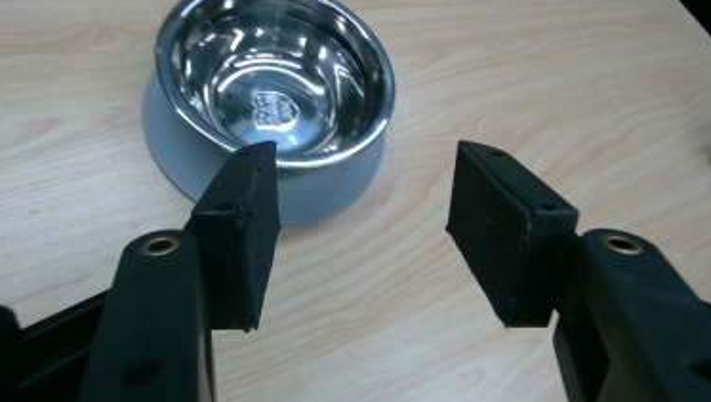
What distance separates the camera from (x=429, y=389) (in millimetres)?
238

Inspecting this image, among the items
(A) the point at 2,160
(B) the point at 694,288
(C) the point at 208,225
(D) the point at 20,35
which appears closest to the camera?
(C) the point at 208,225

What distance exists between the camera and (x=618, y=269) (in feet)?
0.222

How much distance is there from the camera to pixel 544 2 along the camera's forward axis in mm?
443

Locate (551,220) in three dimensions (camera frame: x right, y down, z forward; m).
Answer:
(0.036, 0.003, 0.078)

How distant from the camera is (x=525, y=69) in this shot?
0.386m

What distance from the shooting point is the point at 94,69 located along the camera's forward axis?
0.821ft

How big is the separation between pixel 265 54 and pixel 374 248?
15.3 centimetres

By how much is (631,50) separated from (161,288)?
1.812ft

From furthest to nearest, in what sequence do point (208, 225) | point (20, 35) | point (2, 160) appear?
point (20, 35) > point (2, 160) > point (208, 225)

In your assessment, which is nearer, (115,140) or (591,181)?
(115,140)

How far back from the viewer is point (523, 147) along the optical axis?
0.343 m

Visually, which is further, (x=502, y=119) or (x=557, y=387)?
(x=502, y=119)

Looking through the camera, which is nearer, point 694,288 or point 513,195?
point 513,195

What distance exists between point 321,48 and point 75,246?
193 mm

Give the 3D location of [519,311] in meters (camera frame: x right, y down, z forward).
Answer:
(0.033, 0.023, 0.086)

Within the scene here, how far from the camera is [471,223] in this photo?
10.1 cm

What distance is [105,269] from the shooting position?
0.209m

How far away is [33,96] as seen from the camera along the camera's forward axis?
231mm

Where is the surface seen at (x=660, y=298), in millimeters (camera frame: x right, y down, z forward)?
(45, 14, 62)

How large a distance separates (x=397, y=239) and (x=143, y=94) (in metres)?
0.185

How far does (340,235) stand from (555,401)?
168 millimetres

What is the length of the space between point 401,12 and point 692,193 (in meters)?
0.317
